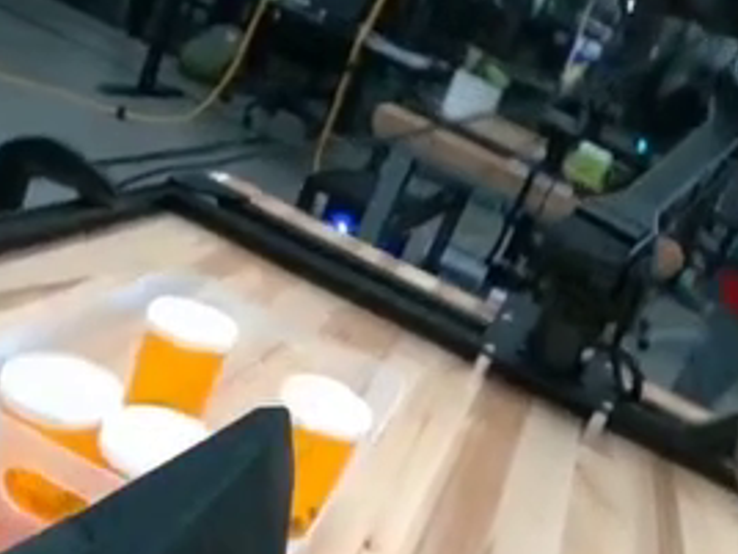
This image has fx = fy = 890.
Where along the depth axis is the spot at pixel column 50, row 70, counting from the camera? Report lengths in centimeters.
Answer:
456.8 cm.
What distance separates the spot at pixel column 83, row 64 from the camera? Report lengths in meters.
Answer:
4.868 m.
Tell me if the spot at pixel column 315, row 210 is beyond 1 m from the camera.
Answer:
Yes.
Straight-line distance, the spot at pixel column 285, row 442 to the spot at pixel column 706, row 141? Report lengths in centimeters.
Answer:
77.8 cm.
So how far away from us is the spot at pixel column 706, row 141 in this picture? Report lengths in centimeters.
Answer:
79.8 cm.
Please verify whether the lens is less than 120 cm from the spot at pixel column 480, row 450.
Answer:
Yes.
